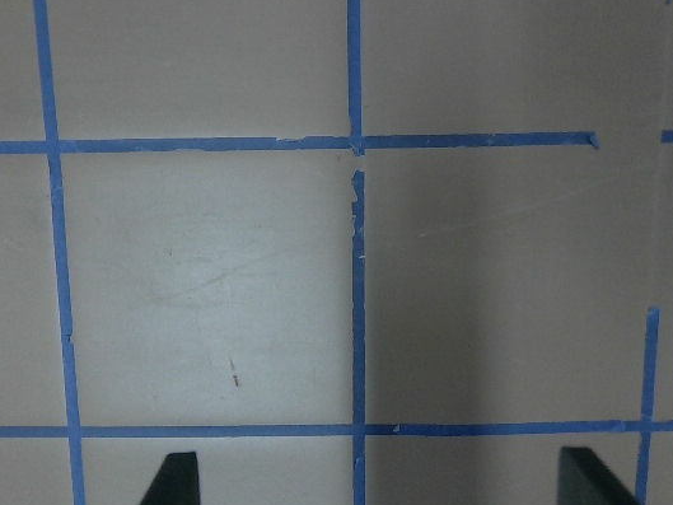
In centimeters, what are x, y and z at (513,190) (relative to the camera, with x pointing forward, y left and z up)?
(46.4, -13.9, 4.9)

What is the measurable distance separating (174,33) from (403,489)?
41.3 centimetres

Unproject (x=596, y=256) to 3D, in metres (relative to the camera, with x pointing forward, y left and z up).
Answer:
(0.473, -0.207, -0.003)

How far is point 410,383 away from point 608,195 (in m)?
0.218

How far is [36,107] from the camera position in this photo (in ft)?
1.487

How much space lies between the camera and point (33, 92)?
1.481 feet

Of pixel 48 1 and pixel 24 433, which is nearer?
pixel 48 1

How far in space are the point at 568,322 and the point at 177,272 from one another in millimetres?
318

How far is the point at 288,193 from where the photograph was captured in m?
0.465

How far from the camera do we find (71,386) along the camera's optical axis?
0.488m

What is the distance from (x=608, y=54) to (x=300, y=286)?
296 millimetres

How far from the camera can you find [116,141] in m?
0.458

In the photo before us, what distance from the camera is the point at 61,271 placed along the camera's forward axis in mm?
473

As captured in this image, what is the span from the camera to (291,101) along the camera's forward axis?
0.454 m

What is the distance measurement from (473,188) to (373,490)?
0.875 ft

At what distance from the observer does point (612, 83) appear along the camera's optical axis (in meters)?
0.452

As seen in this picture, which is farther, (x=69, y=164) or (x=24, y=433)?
(x=24, y=433)

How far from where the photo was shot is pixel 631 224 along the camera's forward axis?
46.9 centimetres

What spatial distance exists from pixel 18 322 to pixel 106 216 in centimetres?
11.6

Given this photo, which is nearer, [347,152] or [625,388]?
[347,152]

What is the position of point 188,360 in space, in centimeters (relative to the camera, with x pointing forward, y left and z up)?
(48.5, 12.2, -8.9)
